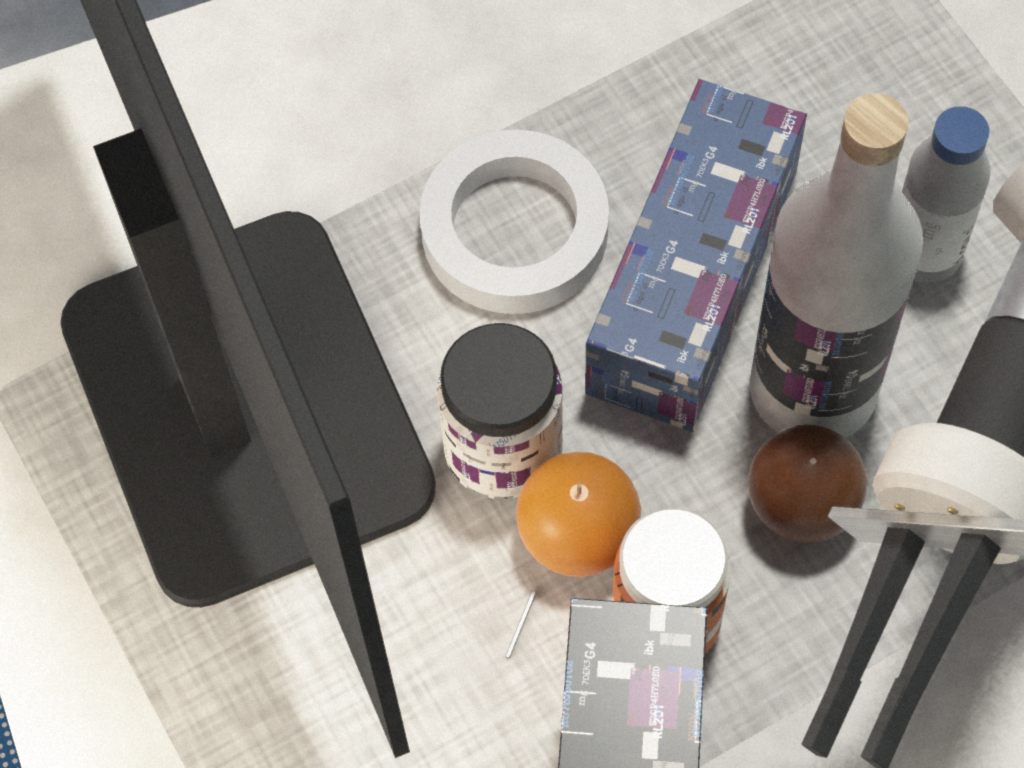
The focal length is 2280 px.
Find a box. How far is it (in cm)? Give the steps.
Position in the image: (694, 255)
Edge pixels: (630, 409), (755, 97)
Size in pixels = sqrt((755 - 630)^2 + (409 - 97)^2) = 336 px
True size ≈ 19.9 cm
Depth = focal length * true size / size in pixels = 2280 * 19.9 / 336 = 135.0 cm
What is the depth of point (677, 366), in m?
1.27
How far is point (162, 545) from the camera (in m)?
1.30
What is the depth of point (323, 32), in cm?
145.7
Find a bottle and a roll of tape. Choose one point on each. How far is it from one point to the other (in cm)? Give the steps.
Bottle: pixel (838, 280), depth ≈ 115.3 cm
Roll of tape: pixel (509, 162), depth ≈ 139.4 cm
Offset in the image plane ≈ 18.6 cm
Depth offset = 139.4 - 115.3 = 24.1 cm
Total distance = sqrt(offset in the image plane^2 + depth offset^2) = sqrt(18.6^2 + 24.1^2) = 30.4 cm
